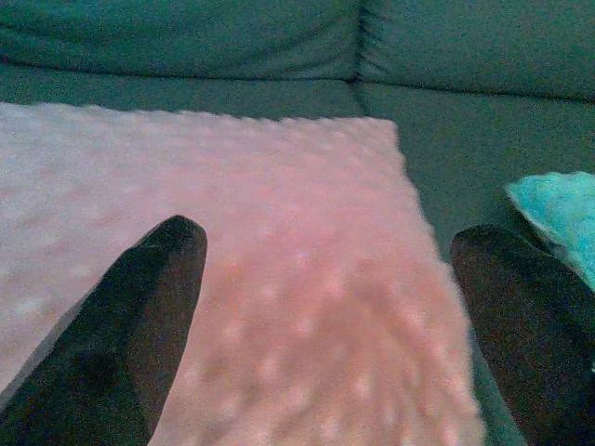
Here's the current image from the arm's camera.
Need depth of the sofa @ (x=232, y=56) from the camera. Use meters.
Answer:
0.422 m
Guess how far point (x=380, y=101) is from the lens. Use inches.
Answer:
18.2 in
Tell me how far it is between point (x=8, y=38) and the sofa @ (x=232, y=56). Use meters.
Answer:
0.216 m
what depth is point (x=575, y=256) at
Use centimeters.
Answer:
26.0 cm
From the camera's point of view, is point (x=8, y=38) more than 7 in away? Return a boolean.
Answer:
true
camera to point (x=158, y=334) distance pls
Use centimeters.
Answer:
7.0 cm
